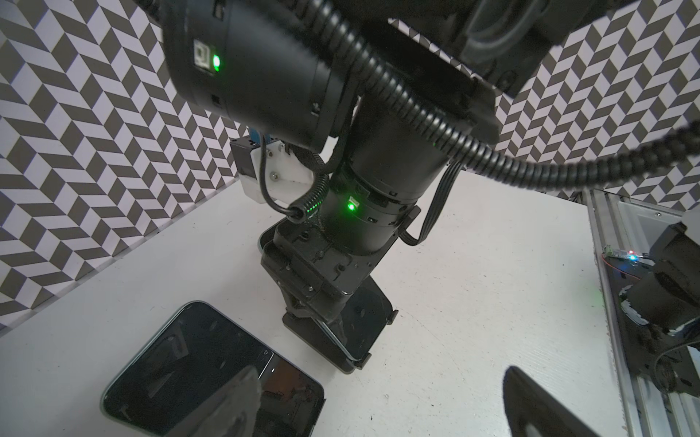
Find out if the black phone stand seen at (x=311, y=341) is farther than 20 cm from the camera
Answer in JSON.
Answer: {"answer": true}
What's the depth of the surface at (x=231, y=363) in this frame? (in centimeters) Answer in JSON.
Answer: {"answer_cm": 18.5}
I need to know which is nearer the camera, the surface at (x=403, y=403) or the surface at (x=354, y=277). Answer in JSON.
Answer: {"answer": "surface at (x=354, y=277)"}
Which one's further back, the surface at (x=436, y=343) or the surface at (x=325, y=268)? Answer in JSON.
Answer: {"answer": "surface at (x=436, y=343)"}
